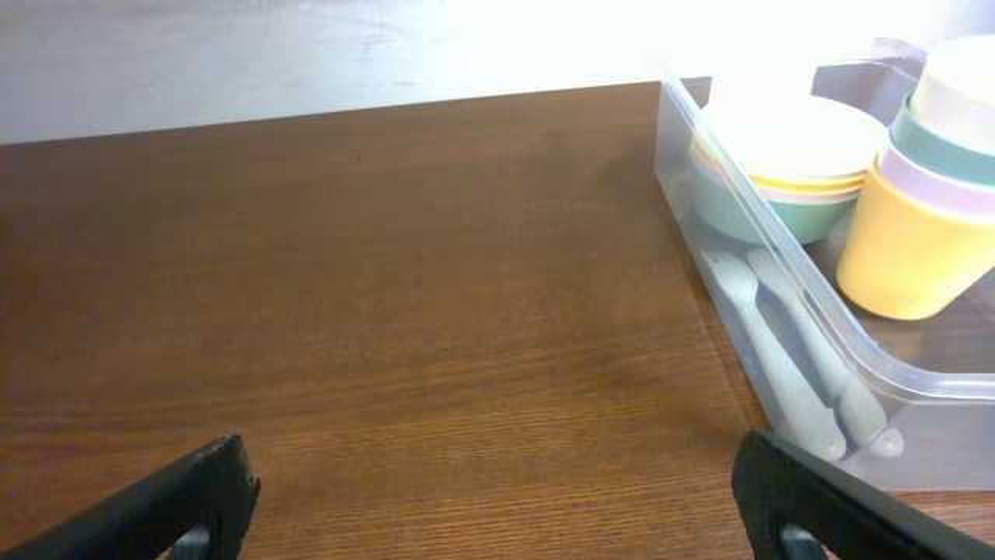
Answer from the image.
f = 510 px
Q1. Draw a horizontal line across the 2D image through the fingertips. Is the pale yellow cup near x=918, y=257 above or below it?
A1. In the 2D image, the pale yellow cup near x=918, y=257 is above the fingertips.

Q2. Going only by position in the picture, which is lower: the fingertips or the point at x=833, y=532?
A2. In the picture, the point at x=833, y=532 appears lower than the fingertips.

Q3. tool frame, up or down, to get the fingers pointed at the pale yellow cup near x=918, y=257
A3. Move the gripper down.

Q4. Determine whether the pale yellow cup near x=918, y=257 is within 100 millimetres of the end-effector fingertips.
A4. No.

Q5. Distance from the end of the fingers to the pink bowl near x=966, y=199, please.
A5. approx 264 millimetres

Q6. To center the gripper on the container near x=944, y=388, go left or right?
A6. Going by the photo, right.

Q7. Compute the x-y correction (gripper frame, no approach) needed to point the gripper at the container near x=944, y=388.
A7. Move the gripper 145 millimetres to the right and 30 millimetres down.

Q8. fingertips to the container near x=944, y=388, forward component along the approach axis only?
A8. Looks like 60 millimetres.

